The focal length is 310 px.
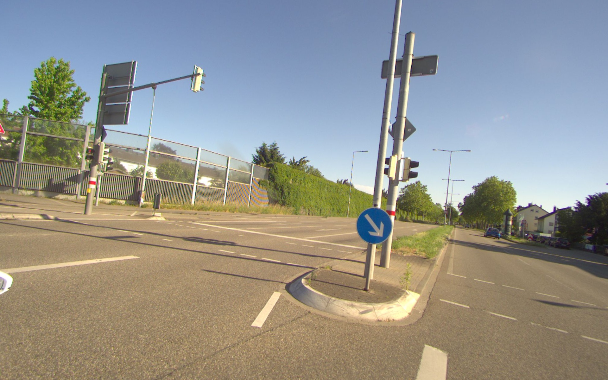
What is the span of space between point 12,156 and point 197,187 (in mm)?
12535

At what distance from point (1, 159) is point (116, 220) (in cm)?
1635

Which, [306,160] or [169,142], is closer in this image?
[169,142]

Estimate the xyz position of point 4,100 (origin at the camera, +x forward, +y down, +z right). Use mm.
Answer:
(22981, -6918, -22112)

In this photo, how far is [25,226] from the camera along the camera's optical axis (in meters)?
9.27

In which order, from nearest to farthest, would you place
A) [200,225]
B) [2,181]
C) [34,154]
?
[200,225] → [2,181] → [34,154]

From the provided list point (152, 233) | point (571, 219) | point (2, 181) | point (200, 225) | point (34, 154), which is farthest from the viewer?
point (571, 219)

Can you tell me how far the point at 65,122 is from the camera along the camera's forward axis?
25745mm

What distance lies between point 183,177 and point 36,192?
32.0 ft

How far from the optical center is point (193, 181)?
88.0ft

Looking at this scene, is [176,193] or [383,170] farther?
[176,193]

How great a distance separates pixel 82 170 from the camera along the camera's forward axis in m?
22.5

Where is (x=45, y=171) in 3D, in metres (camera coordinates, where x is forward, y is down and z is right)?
(22.05, -1.83, -18.34)

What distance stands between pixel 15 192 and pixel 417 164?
26.9 metres

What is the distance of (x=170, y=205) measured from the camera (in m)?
24.8

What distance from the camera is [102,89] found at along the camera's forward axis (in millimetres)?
14121

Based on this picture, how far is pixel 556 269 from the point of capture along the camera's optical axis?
15.0 m

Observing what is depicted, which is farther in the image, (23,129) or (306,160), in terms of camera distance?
(306,160)

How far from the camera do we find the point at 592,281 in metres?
12.3

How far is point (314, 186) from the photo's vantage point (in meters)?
46.9

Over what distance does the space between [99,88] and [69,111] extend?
618 inches

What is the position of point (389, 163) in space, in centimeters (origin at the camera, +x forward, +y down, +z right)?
(817, -88, 220)

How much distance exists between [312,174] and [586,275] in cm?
3658
